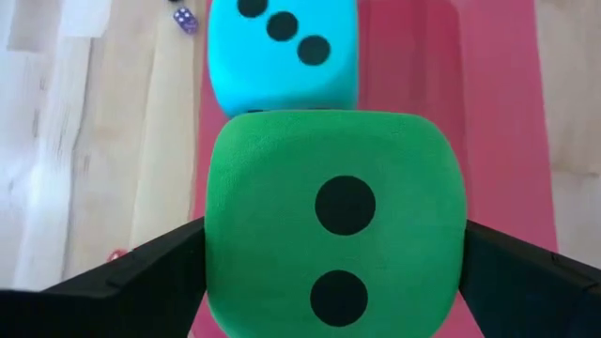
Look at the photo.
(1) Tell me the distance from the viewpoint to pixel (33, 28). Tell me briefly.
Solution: I'd say 25.8 cm.
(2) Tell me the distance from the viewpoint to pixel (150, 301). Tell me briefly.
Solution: I'd say 6.7 cm.
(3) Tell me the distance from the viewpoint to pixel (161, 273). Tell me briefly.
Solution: I'd say 7.1 cm.
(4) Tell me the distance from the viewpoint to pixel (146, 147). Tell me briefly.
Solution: I'd say 23.8 cm.
